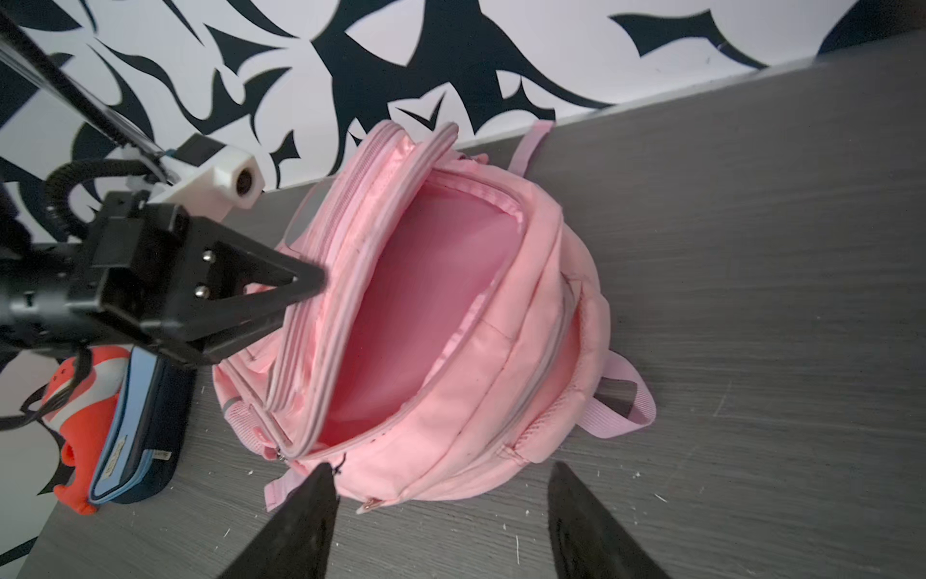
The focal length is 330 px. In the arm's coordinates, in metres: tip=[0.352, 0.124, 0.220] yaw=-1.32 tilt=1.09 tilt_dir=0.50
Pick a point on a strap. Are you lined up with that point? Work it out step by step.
Strap: at (605, 425)
Where the gripper would land if lowered straight down: (557, 496)
Gap right in the image ~ 0.046 m
Gap up in the image ~ 0.044 m
Image right, in the arm's axes = (cos(yaw), sin(yaw)) = (cos(-1.32), sin(-1.32)) = (0.248, -0.969)
Image up, in the arm's axes = (-sin(yaw), cos(yaw)) = (0.969, 0.248)
Move = gap right * image right + gap up * image up = 0.046 * (0.248, -0.969) + 0.044 * (0.969, 0.248) = (0.054, -0.034) m
New position = tip + move = (0.352, 0.124) + (0.054, -0.034) = (0.406, 0.090) m
Length of the move = sqrt(0.054**2 + (-0.034)**2) = 0.064 m
Lined up (within 0.02 m)? 0.064 >= 0.02, so no
